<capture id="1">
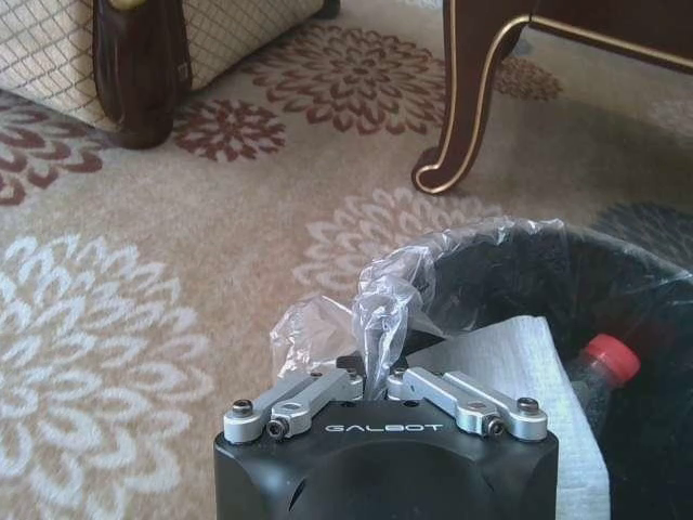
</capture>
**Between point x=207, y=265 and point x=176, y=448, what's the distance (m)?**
0.241 meters.

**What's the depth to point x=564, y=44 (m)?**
1.391 meters.

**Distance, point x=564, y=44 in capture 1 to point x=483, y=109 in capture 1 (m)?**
1.046 meters.

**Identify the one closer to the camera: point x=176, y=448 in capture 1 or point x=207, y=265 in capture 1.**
Point x=176, y=448 in capture 1.

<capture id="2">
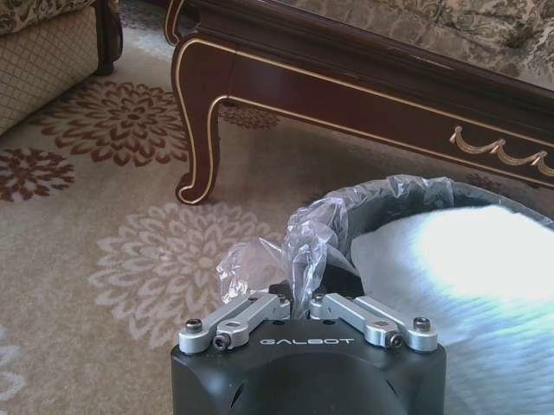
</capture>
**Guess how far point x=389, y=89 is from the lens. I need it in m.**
0.662 meters.

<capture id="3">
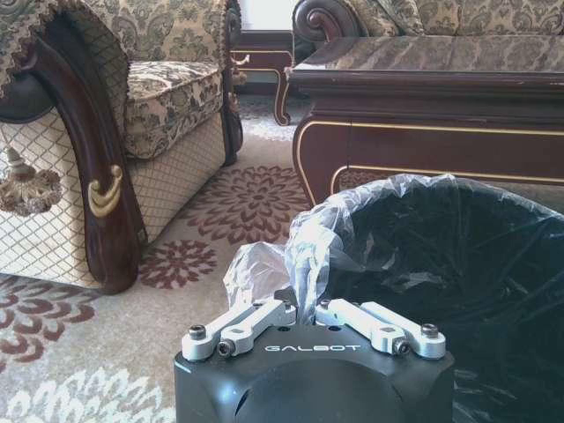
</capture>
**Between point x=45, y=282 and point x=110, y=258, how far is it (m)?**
0.249 meters.

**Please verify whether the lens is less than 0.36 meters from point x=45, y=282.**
No.

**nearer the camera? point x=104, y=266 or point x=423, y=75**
Point x=423, y=75.

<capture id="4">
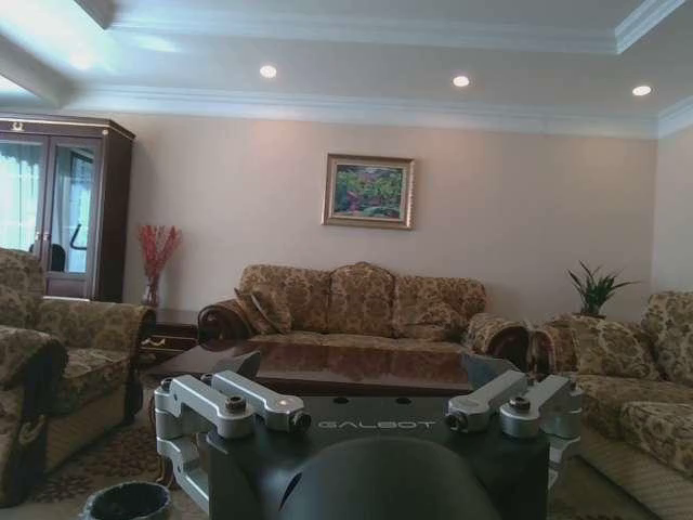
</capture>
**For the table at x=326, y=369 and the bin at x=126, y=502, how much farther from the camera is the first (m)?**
0.608 meters.

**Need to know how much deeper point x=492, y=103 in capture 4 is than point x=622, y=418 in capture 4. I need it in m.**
1.818 meters.

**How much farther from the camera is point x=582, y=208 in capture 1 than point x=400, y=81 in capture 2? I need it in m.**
0.137 meters.

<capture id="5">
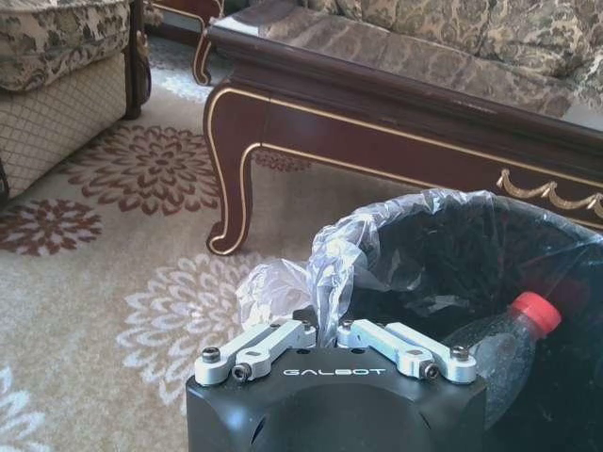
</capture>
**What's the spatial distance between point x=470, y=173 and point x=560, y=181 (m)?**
0.181 meters.

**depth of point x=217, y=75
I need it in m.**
1.912 meters.

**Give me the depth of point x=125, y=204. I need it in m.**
0.951 meters.

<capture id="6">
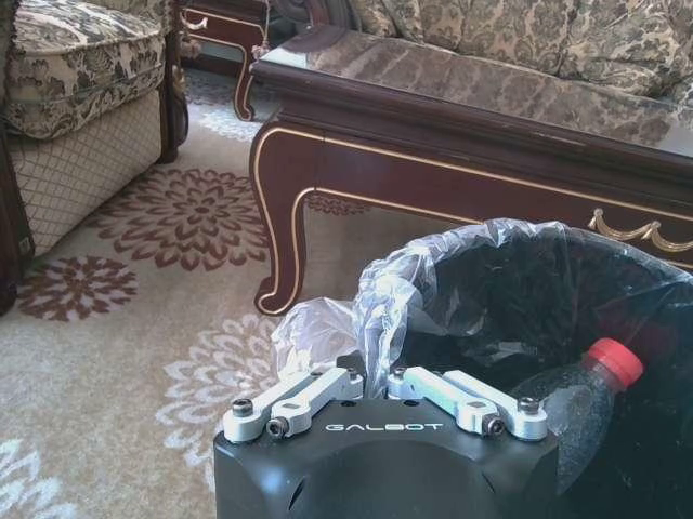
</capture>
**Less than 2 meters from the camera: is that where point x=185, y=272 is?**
Yes.

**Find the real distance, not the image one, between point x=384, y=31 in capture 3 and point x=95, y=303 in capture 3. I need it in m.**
1.610 meters.

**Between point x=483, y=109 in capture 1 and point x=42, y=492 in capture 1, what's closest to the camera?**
Point x=42, y=492 in capture 1.

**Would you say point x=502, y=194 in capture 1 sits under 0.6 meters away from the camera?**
No.

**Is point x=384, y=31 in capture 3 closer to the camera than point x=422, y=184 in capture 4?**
Yes.

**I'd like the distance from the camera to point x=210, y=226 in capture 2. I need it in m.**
0.823 meters.

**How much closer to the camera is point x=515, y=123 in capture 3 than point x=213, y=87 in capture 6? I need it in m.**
1.591 meters.

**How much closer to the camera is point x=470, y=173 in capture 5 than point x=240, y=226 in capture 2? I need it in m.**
0.120 meters.

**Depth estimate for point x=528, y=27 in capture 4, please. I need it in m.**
2.660 meters.

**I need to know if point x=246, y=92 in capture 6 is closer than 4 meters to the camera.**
Yes.

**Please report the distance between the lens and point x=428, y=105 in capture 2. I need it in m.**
0.681 meters.

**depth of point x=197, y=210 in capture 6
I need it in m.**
1.165 meters.

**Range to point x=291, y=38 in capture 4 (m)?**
2.739 meters.

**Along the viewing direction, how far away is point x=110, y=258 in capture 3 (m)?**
0.765 meters.

